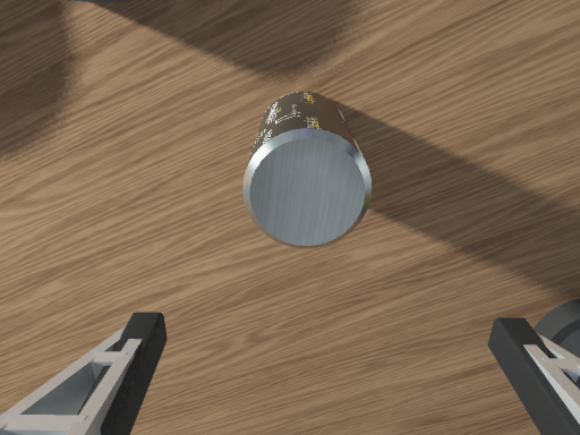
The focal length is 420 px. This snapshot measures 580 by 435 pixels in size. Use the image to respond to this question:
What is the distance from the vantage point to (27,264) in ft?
1.228

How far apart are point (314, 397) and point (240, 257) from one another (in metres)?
0.181

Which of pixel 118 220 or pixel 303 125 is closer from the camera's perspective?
pixel 303 125

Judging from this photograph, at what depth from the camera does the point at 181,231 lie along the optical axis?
1.178ft

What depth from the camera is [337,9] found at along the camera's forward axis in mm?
286

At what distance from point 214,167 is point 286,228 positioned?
0.445 ft

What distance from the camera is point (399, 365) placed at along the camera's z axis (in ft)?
1.381

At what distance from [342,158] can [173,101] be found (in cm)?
16.6

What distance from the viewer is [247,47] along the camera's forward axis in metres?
0.297

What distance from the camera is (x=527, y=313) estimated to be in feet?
1.288

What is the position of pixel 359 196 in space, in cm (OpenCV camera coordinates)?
(3.5, -1.1, 21.3)

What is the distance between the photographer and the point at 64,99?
31.3 cm

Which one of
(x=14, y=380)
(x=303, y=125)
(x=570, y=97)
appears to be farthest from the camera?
(x=14, y=380)

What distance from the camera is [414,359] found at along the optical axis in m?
0.418

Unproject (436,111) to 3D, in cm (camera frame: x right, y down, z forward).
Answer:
(10.9, -7.9, 31.5)

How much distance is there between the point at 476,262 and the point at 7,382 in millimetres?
477

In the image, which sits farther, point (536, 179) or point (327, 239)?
point (536, 179)
